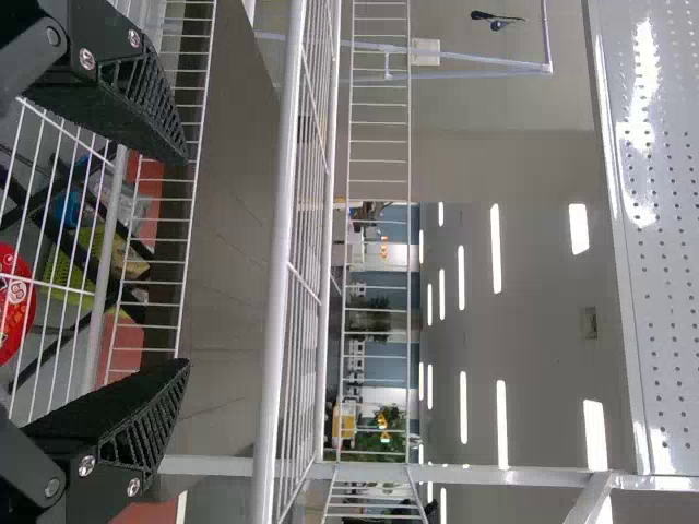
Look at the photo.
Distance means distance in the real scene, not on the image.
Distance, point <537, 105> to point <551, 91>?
Around 0.08 m.
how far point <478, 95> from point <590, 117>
Around 0.42 m.
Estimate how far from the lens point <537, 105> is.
Around 1.63 m.
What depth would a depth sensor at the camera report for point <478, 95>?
Around 1.65 m.
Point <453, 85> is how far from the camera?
Around 1.67 m.
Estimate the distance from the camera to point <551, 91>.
Around 1.64 m.
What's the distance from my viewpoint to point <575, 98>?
Around 1.62 m.
